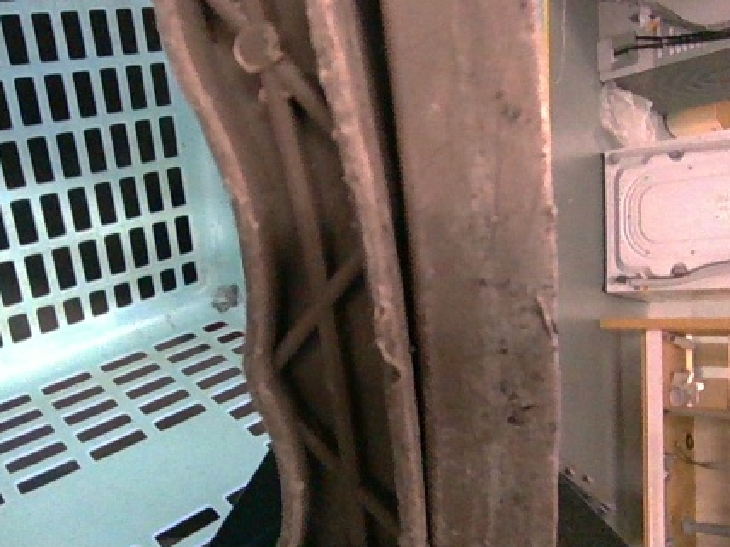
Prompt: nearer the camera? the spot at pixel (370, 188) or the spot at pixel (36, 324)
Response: the spot at pixel (370, 188)

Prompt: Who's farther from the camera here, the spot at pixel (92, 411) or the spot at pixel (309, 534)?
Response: the spot at pixel (92, 411)

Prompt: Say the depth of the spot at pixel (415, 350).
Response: 74mm

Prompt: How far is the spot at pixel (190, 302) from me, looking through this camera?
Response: 358mm

